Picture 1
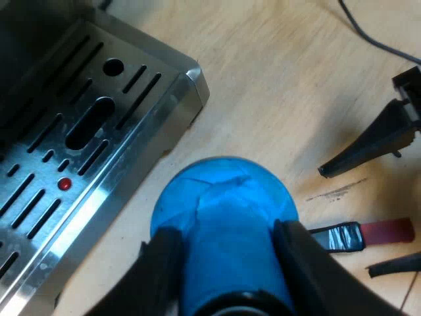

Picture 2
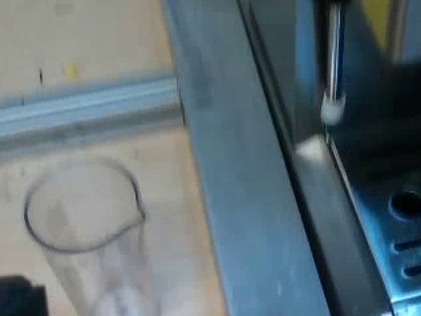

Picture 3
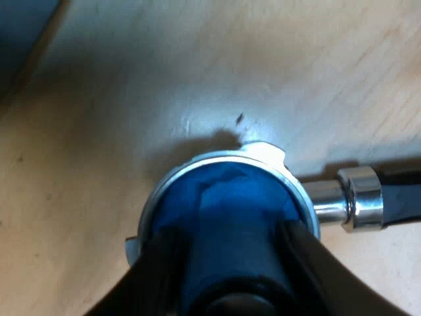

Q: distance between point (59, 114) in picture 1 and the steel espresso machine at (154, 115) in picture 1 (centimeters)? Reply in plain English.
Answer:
From point (59, 114) in picture 1 to the steel espresso machine at (154, 115) in picture 1 it is 8.1 cm.
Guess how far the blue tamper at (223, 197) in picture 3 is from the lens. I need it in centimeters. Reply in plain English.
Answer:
The camera's distance to the blue tamper at (223, 197) in picture 3 comes out to 11.0 cm.
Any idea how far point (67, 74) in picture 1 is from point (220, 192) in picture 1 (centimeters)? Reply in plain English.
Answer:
A straight line from point (67, 74) in picture 1 to point (220, 192) in picture 1 would be 28.8 cm long.
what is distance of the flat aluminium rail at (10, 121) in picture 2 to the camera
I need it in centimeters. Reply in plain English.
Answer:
Looking through the camera, the flat aluminium rail at (10, 121) in picture 2 is about 54.2 cm away.
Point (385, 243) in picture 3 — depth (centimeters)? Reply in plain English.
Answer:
Relative to the camera, point (385, 243) in picture 3 sits at a depth of 17.5 cm.
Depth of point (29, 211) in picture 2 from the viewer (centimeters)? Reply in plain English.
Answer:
Seen from the camera, point (29, 211) in picture 2 lies at a depth of 38.6 cm.
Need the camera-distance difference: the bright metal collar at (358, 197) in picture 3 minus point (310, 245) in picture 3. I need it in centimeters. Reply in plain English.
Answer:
Subtracting the depth of point (310, 245) in picture 3 from that of the bright metal collar at (358, 197) in picture 3 gives 4.6 cm.
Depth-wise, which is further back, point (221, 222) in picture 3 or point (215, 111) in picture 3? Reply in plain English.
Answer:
Comparing how far point (221, 222) in picture 3 and point (215, 111) in picture 3 are from the camera, the farther is point (215, 111) in picture 3.
